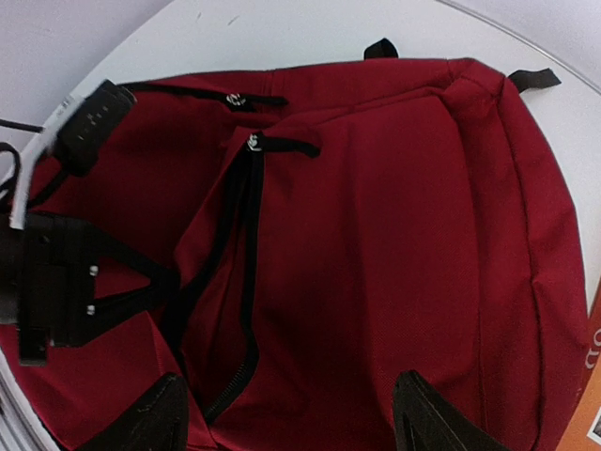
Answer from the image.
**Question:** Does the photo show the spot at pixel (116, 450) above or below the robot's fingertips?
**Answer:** In the photo, the spot at pixel (116, 450) is below the robot's fingertips.

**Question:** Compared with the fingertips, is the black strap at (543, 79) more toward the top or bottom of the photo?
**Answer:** The black strap at (543, 79) is closer to the top edge than the fingertips.

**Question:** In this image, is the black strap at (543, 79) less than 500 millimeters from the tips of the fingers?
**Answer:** yes

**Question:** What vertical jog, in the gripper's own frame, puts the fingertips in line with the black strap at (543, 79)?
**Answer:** It's 11.9 centimeters up.

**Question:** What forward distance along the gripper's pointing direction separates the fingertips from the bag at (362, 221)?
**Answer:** Close to 11.0 centimeters.

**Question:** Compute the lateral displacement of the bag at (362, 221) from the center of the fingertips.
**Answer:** Something like 3.8 centimeters to the right.

